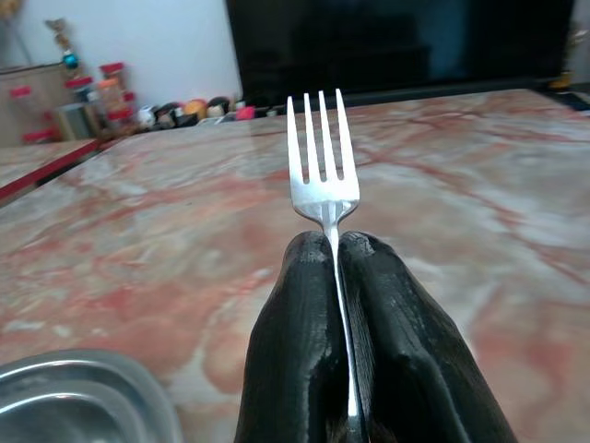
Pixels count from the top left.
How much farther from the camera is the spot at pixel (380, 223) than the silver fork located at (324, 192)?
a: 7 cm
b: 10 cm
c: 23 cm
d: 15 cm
c
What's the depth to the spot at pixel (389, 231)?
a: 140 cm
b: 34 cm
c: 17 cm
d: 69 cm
b
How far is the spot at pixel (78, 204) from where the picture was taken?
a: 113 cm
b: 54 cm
b
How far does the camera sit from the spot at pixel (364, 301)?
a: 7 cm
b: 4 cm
a
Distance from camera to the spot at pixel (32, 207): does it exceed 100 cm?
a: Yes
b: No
b
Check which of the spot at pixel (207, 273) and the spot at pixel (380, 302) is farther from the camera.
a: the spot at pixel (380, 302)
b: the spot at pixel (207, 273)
b
